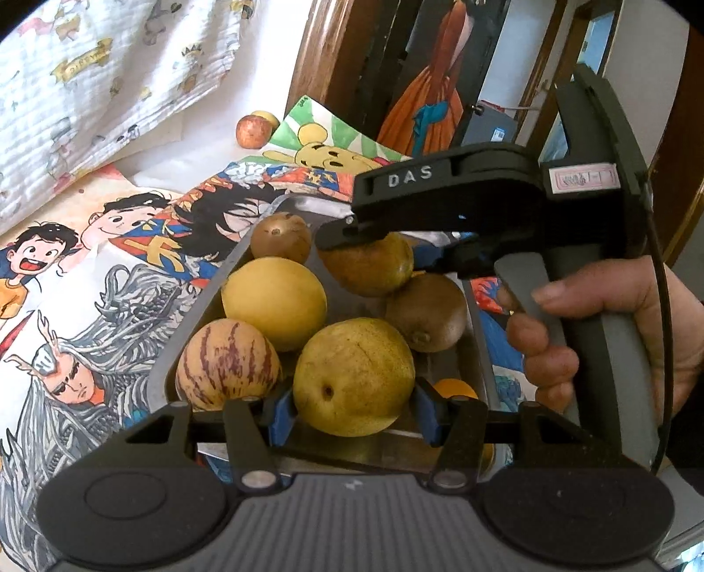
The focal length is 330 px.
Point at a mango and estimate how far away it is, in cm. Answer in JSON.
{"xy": [369, 263], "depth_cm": 20.1}
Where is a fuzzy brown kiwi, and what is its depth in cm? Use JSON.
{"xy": [425, 312], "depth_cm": 21.0}
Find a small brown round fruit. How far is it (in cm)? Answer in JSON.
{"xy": [281, 237], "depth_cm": 24.0}
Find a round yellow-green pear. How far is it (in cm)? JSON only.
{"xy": [354, 375], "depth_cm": 11.8}
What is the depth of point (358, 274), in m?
0.204
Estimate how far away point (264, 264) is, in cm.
18.3
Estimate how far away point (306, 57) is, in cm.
48.2
